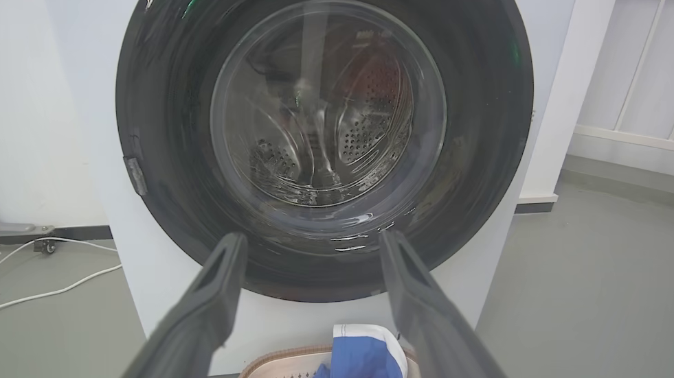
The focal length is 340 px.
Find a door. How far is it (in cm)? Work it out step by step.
Position in the image: (166, 152)
Endpoints: (120, 141), (525, 141)
Size in pixels = 525 - 120 = 405 px
Real size ~ 48.6 cm
Depth = focal length * real size / size in pixels = 340 * 48.6 / 405 = 40.8 cm
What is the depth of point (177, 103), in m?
0.383
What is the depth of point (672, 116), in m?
1.364
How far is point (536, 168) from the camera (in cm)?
118.2
